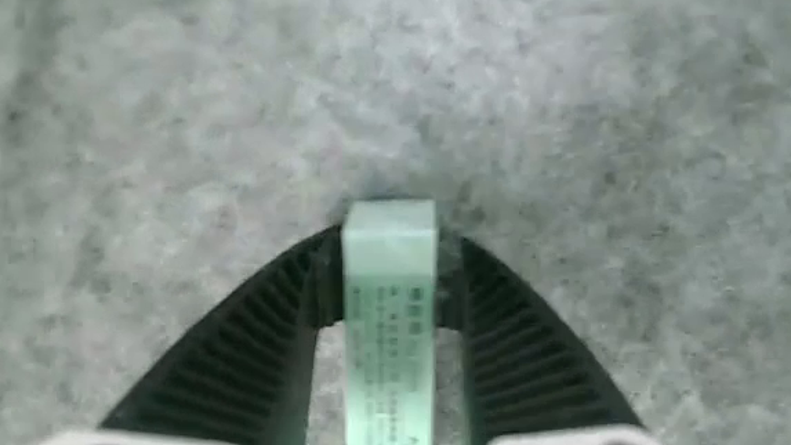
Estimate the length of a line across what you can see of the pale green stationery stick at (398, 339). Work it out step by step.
Real span: about 1.6 cm
Endpoints: (345, 339), (434, 339)
Apparent span = 434 - 345 = 89 px
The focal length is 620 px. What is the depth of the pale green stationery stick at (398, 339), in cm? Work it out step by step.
Distance from the camera = focal length * real span / apparent span = 620 * 1.6 / 89 = 11.1 cm
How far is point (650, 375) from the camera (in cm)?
13.2
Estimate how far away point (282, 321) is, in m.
0.10
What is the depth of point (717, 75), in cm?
11.7
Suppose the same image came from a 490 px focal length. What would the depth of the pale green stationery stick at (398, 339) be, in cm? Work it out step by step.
Distance from the camera = focal length * real span / apparent span = 490 * 1.6 / 89 = 8.8 cm
